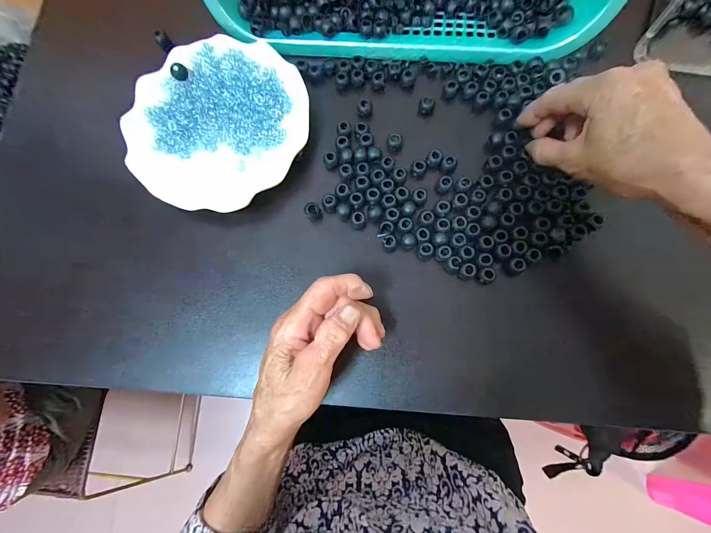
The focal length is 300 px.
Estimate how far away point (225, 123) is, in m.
0.30
